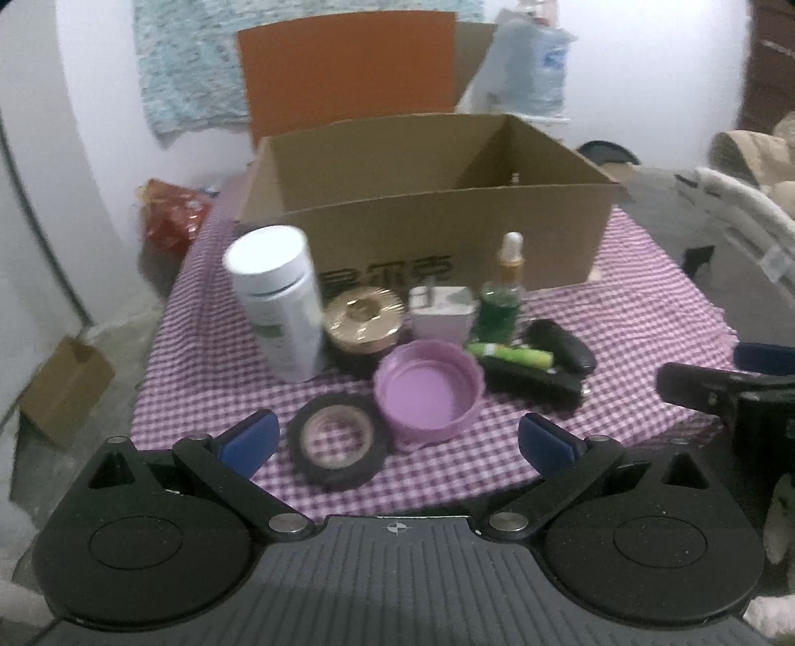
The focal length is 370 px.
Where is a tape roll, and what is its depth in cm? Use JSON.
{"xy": [335, 474], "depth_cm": 20.8}
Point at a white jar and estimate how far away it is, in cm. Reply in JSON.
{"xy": [274, 283], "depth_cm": 20.7}
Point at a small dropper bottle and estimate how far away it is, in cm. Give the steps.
Pixel: (501, 297)
Opposite edges: (484, 284), (522, 291)
Size in pixels = √((522 − 484)² + (291 − 284)²) = 39 px
Actual size ≈ 2.7 cm
Distance = focal length × actual size ÷ size in pixels = 370 × 2.7 ÷ 39 = 25.6 cm
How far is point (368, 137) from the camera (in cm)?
38.0
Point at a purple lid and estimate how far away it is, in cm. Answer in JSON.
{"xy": [429, 389], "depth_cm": 25.1}
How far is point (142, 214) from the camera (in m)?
0.89
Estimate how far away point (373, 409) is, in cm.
23.9
